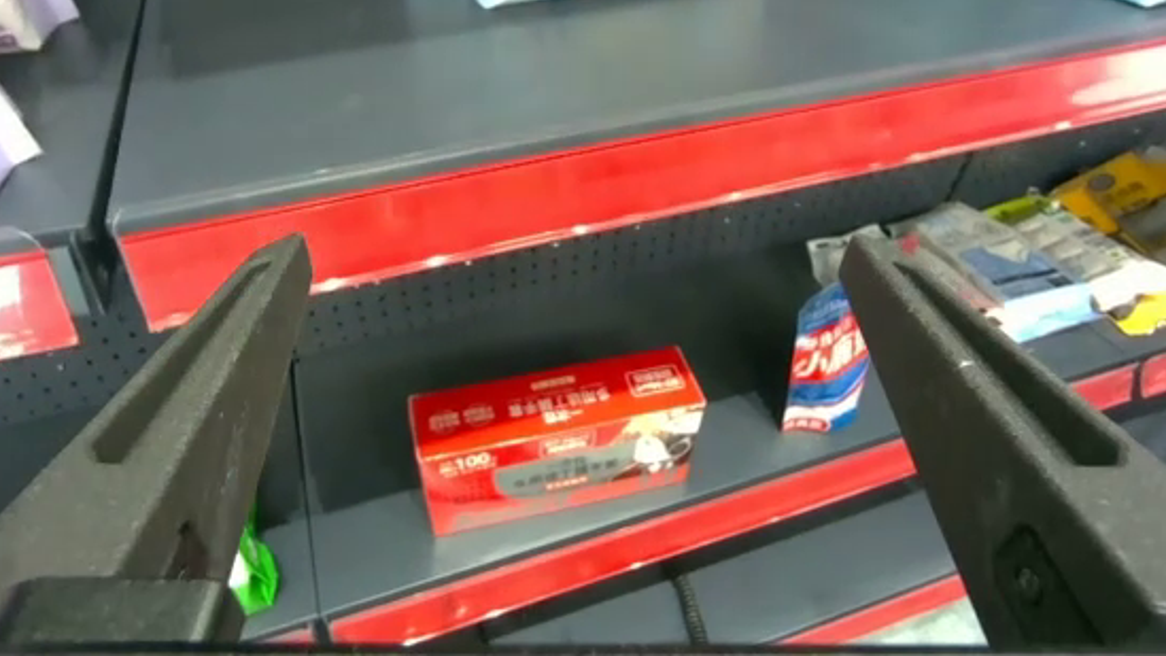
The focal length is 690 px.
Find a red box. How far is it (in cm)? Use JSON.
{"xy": [557, 438], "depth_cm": 55.8}
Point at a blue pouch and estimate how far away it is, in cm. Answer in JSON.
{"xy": [827, 355], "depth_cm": 62.7}
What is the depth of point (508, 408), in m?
0.569
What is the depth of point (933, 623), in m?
1.026
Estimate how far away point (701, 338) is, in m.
0.789
